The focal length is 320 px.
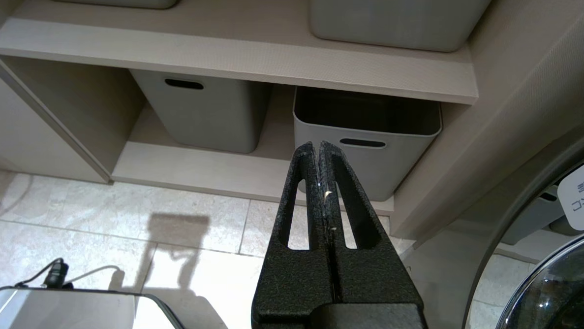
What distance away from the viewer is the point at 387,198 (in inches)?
30.41

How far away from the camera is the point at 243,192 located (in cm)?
80.2

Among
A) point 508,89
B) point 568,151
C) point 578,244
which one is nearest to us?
point 578,244

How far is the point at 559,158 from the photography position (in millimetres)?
290

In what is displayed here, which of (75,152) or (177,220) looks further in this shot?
(177,220)

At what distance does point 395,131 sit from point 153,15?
530mm

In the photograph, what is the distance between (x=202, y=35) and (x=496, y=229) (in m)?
0.48

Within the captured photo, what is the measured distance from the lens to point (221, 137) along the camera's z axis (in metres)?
0.79

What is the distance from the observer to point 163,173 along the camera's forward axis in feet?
2.70

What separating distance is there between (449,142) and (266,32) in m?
0.34

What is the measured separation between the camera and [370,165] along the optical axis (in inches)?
24.87

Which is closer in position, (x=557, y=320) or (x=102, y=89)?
(x=557, y=320)

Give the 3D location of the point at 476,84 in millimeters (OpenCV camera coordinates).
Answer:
(257, -112, 443)

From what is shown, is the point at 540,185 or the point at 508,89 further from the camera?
the point at 508,89

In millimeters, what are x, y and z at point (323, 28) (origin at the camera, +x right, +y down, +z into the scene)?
(46, -197, 460)

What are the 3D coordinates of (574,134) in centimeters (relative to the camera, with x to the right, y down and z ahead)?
(25.2, -2.6, 28.3)

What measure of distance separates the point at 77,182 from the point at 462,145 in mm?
905

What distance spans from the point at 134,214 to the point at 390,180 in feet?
2.06

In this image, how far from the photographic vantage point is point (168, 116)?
2.444 feet

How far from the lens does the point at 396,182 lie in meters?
0.69

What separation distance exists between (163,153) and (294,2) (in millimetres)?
527

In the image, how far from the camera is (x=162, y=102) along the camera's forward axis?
70.0cm

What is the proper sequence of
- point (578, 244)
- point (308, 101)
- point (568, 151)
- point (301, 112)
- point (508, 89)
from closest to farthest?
point (578, 244) → point (568, 151) → point (508, 89) → point (301, 112) → point (308, 101)
